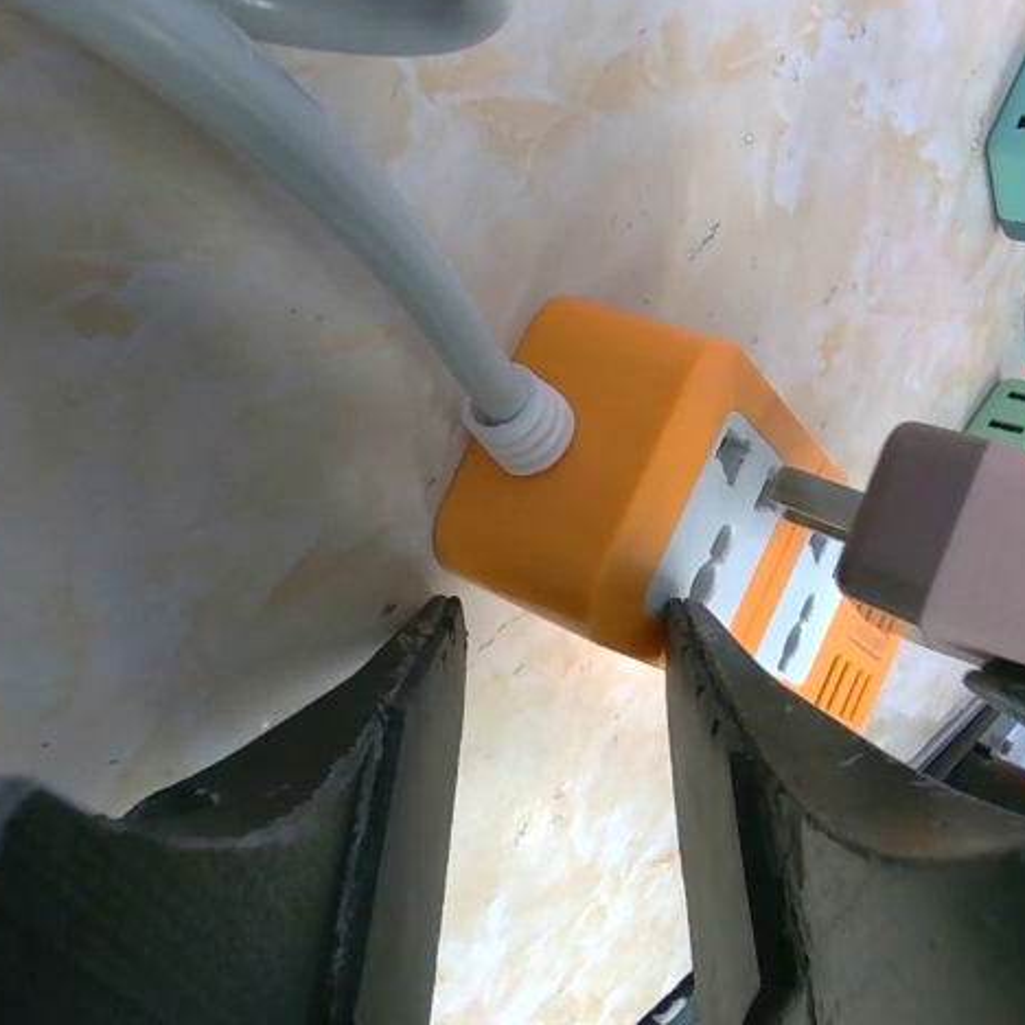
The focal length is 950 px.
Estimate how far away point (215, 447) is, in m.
0.112
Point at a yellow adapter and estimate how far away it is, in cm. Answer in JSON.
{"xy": [603, 537], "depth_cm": 13.2}
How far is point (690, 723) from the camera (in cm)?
11.5
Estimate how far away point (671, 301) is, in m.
0.176
